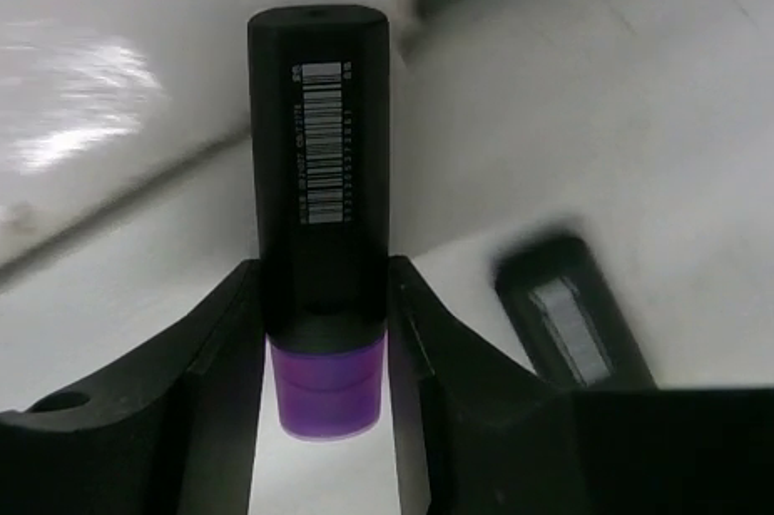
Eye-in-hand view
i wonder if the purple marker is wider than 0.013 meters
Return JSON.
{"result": true}
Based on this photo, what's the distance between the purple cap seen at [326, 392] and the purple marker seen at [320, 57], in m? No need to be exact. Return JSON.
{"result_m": 0.07}
